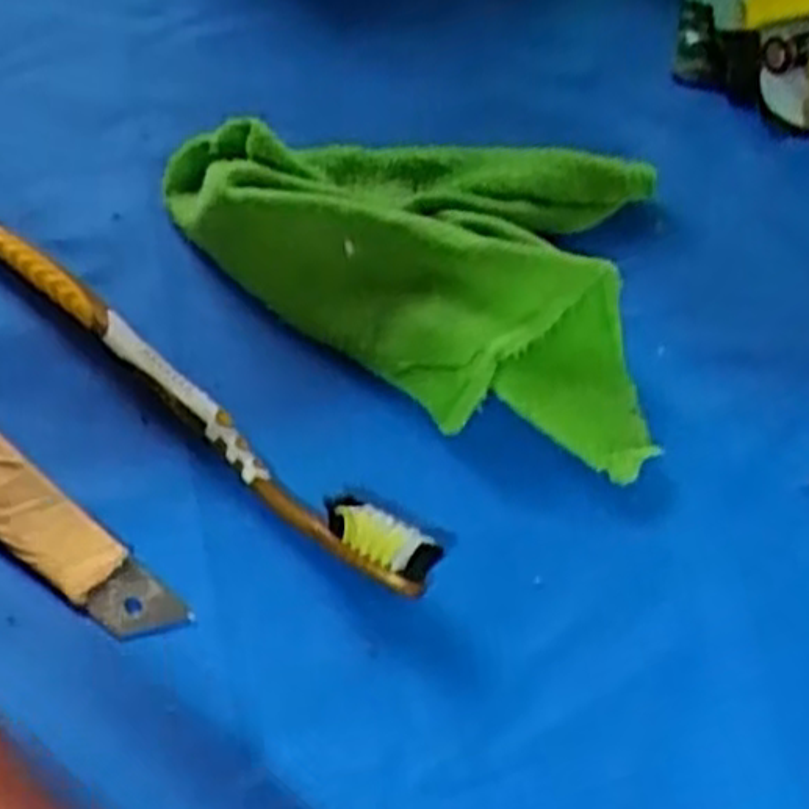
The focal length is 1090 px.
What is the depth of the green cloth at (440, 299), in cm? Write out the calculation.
Opposite edges: (177, 150), (650, 197)
True size ≈ 14.5 cm
Apparent size = √((650 − 177)² + (197 − 150)²) = 475 px
Distance = focal length × true size / apparent size = 1090 × 14.5 / 475 = 33.3 cm
